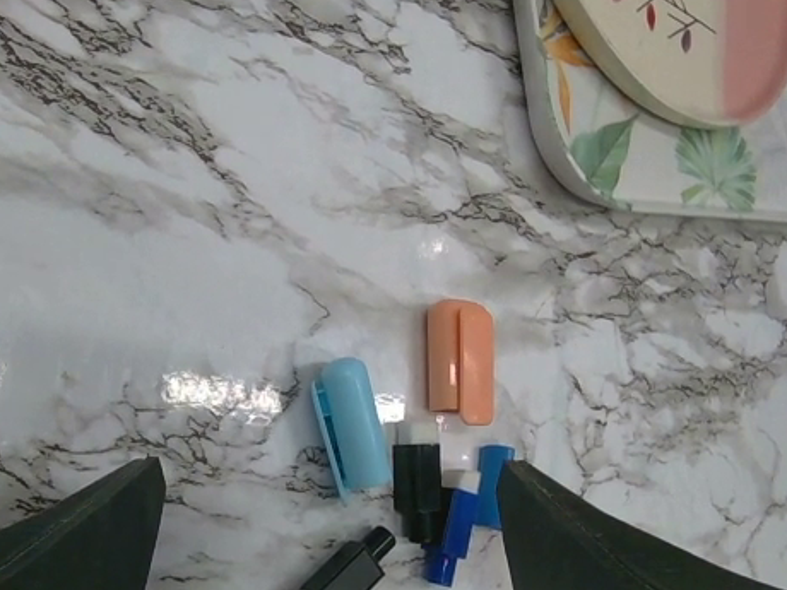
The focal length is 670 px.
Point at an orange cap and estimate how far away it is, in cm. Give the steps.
Location: (459, 325)
Endpoints: (461, 301), (461, 416)
Size in the image = 416 - 301 = 115 px
Actual size ≈ 4.0 cm
Distance from the camera = focal length × actual size / size in the image = 670 × 4.0 / 115 = 23.3 cm
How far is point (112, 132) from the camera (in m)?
0.192
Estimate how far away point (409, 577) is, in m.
0.231
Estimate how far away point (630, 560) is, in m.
0.089
